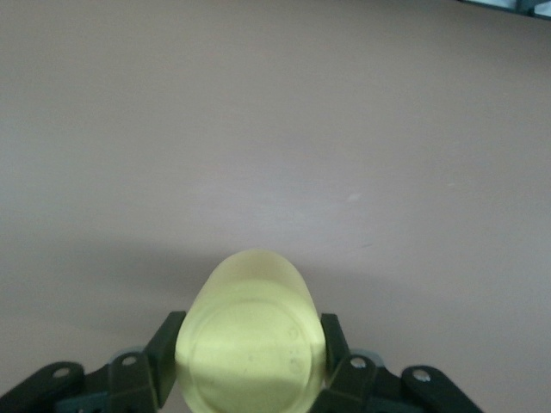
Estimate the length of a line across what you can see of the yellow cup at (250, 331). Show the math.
Real size ≈ 5.3 cm
Endpoints: (180, 331), (322, 331)
Apparent size = 322 − 180 = 142 px
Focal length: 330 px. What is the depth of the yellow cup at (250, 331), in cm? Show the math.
Depth = focal length × real size ÷ apparent size = 330 × 5.3 ÷ 142 = 12.3 cm
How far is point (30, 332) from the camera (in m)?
0.277
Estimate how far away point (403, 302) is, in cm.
29.1
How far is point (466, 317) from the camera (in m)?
0.292
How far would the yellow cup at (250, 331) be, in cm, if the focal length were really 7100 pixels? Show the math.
Depth = focal length × real size ÷ apparent size = 7100 × 5.3 ÷ 142 = 265.0 cm
